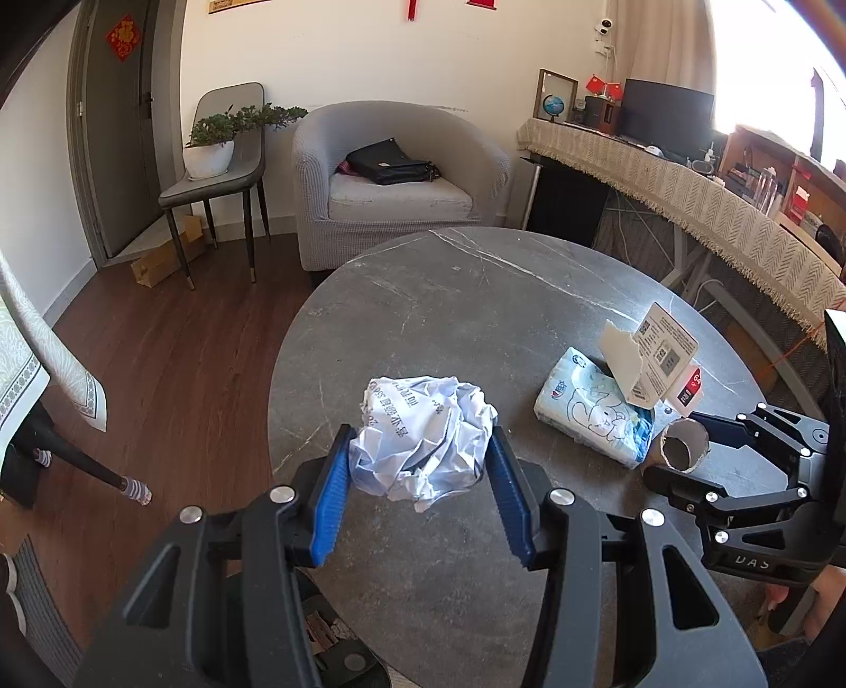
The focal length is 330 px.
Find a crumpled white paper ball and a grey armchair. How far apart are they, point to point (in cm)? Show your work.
Crumpled white paper ball: pixel (426, 434), depth ≈ 10.6 cm
Grey armchair: pixel (401, 201), depth ≈ 95.0 cm
Difference across the image ≈ 50.2 cm
Depth difference = 95.0 - 10.6 = 84.4 cm
Total distance = √(difference across the image² + depth difference²) = √(50.2² + 84.4²) = 98.2 cm
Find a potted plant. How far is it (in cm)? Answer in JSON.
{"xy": [217, 148], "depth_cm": 86.4}
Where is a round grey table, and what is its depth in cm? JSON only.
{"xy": [476, 297], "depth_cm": 26.8}
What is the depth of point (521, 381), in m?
0.201
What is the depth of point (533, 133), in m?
1.292
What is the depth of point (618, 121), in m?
1.155
